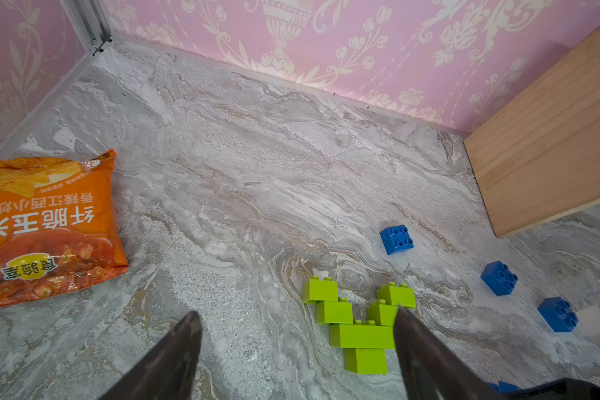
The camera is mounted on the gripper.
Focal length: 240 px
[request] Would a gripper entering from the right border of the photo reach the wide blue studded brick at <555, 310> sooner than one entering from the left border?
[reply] Yes.
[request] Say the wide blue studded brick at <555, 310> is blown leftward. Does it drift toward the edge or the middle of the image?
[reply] The middle.
